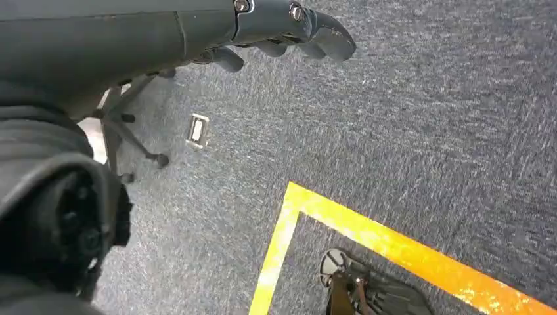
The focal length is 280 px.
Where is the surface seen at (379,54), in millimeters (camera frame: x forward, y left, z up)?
(445, -153, 166)

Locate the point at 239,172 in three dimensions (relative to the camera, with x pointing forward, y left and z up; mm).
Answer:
(619, 96, -29)

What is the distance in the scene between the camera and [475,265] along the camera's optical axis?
35.0 centimetres

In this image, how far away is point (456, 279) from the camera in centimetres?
36.1

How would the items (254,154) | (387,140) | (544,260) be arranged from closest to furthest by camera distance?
(544,260)
(387,140)
(254,154)

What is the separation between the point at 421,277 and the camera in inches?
15.15

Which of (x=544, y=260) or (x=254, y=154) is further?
(x=254, y=154)

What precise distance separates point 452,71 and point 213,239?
57.4cm

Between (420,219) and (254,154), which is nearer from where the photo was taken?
(420,219)

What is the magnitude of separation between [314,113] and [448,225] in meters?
0.274

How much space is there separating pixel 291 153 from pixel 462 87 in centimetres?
29.0

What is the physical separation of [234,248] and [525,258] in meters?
0.496

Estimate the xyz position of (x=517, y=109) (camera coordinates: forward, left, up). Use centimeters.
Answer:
(33.5, -28.3, 5.9)

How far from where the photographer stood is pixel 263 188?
57.5 cm

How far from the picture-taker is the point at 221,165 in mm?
657

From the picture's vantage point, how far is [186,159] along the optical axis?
740 mm

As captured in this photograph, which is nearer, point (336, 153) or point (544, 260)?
point (544, 260)

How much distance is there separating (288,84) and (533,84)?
0.368 m

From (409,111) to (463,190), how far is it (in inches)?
5.12

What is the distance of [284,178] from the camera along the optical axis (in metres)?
0.543

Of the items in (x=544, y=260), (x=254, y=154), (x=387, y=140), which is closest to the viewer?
(x=544, y=260)

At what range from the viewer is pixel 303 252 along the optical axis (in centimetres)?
50.9

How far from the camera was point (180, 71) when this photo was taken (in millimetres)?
790
